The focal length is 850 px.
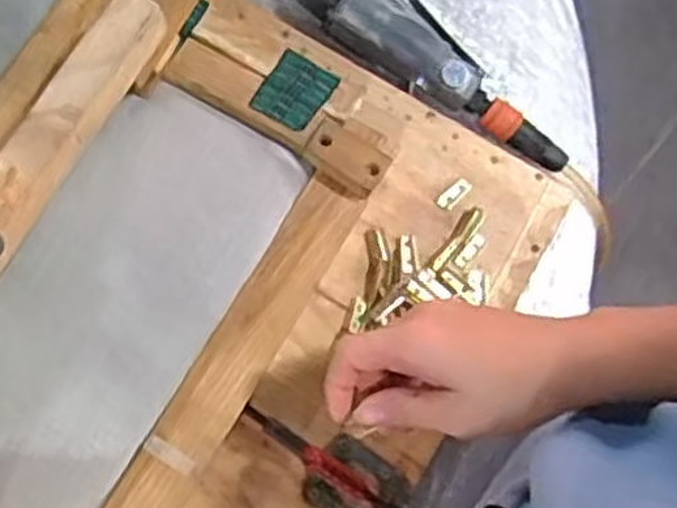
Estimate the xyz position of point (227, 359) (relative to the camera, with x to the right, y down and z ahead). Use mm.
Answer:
(-79, 74, 607)

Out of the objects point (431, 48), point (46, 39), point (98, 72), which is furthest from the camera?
point (431, 48)

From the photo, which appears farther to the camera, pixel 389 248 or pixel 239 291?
pixel 389 248

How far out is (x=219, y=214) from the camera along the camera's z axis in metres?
0.624

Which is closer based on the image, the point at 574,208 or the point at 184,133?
the point at 184,133

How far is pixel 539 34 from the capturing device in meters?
0.752

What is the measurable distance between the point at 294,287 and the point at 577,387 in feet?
0.694

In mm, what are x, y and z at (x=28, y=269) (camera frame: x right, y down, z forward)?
(-218, 12, 577)

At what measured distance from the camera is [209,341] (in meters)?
0.607

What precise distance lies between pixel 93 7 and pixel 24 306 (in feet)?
0.787

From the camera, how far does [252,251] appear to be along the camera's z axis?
0.623 meters

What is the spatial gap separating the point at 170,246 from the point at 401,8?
0.269m

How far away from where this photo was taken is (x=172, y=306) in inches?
23.68

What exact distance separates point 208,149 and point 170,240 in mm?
76

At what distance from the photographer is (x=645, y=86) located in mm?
1614

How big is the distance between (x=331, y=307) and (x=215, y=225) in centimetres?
11.2

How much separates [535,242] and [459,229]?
59 mm

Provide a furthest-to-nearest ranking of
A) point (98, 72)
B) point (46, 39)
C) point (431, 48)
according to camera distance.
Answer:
point (431, 48) > point (46, 39) > point (98, 72)

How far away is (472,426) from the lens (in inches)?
19.91

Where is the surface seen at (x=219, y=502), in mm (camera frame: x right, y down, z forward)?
(-88, 180, 632)

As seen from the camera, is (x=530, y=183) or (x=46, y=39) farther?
(x=530, y=183)

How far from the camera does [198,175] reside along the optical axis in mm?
628

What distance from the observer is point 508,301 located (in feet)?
2.247
